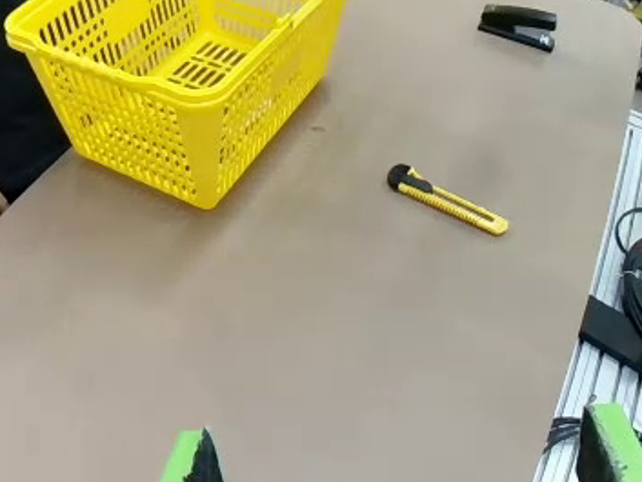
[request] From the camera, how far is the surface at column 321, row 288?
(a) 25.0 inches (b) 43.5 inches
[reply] a
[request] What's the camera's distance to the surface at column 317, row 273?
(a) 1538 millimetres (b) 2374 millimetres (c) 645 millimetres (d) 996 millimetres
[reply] c
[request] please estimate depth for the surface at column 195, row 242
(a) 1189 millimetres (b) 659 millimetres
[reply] b
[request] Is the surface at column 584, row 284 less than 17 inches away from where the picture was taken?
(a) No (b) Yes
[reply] a
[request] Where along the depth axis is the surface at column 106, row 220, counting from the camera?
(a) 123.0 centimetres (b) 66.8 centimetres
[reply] b
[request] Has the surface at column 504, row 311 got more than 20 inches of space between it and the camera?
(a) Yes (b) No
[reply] a
